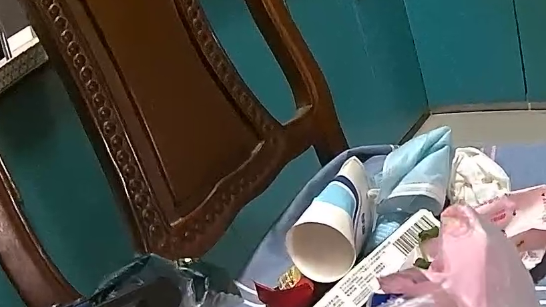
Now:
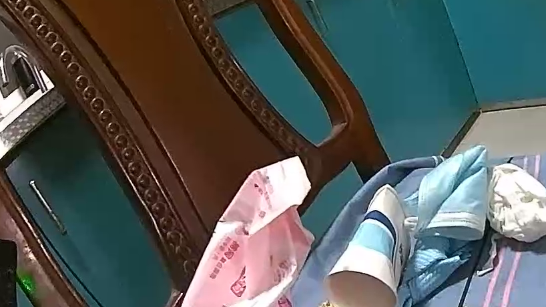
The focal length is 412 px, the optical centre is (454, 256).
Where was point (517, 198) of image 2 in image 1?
[478, 178]
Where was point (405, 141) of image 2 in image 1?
[356, 136]
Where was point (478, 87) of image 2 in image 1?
[431, 88]
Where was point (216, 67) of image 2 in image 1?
[195, 38]
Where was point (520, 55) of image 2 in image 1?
[474, 59]
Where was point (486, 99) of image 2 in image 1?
[437, 100]
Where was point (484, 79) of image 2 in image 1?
[437, 81]
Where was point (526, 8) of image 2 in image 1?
[485, 14]
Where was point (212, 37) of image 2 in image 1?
[194, 8]
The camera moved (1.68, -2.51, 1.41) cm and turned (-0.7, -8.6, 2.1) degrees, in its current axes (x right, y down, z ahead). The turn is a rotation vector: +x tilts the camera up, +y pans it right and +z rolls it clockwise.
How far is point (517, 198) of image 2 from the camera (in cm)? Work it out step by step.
In image 1: (478, 178)
Lens distortion: small
Without the rotation = (478, 178) rotated by (0.7, 8.6, -2.1) degrees = (538, 169)
Parallax in y = 169 - 198 = -29 px
Pixels from centre = 169 - 256 = -87 px
Depth = (focal length * move down - pixels from centre * move ahead) / parallax = (412 * (-2.51) - (-87) * 1.41) / (-29) = (-1034.12 - (-122.67)) / (-29) = -911.45 / (-29) = 31.4 cm
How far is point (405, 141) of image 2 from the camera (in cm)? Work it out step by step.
In image 1: (356, 136)
Lens distortion: too large to triangulate
Depth by eye: about 122.5 cm
